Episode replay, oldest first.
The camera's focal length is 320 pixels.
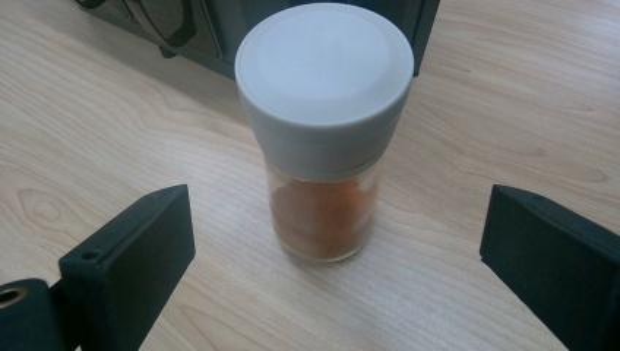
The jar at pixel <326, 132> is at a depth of 8.4 cm.
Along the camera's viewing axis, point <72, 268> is 5.6 cm out.
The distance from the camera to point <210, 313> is 17.9 cm.
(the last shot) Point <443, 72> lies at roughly 26.8 cm from the camera.
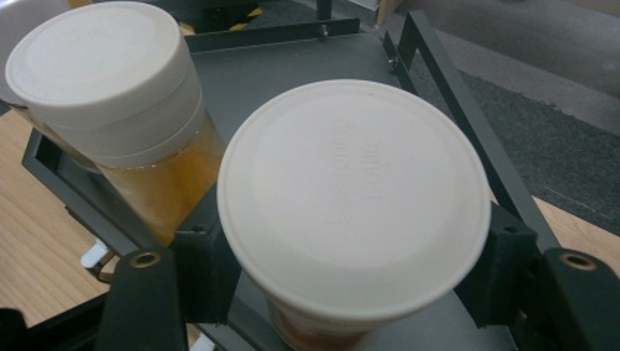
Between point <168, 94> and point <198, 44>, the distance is 21.6 cm.
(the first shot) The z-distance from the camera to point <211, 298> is 18.3 cm.
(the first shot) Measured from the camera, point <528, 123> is 23.7 cm away.
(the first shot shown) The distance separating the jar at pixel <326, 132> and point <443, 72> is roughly 22.6 cm.
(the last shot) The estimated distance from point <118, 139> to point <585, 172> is 135.7 cm.
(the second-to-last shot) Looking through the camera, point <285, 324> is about 17.5 cm away.
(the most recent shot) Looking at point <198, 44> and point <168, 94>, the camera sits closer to point <168, 94>.
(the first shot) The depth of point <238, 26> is 20.2 cm.
